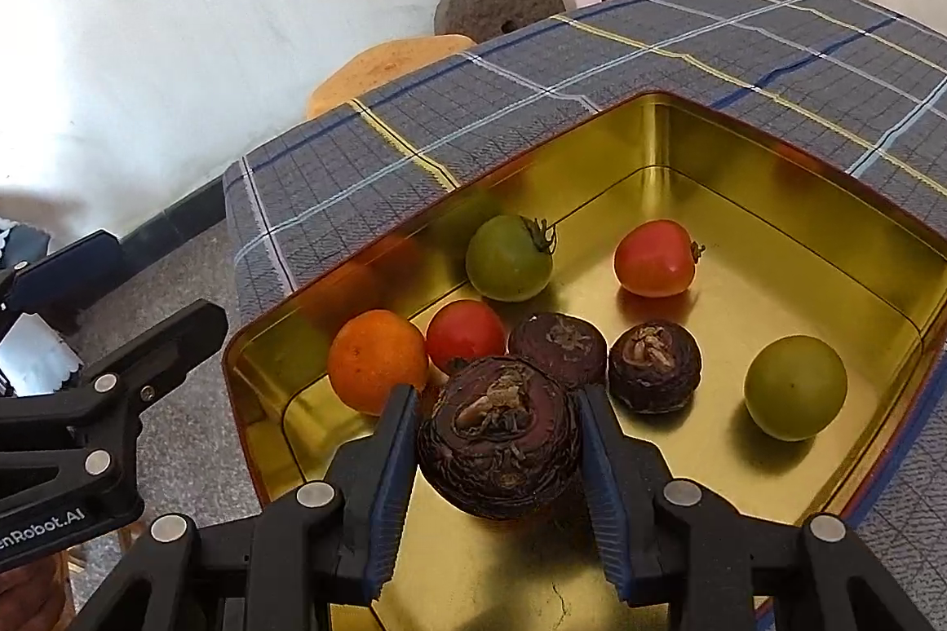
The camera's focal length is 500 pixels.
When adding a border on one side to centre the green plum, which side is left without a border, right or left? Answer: left
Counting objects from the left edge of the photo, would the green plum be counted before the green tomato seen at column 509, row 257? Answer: no
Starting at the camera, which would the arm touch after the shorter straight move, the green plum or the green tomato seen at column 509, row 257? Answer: the green plum
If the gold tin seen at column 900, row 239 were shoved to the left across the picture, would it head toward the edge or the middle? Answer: the middle
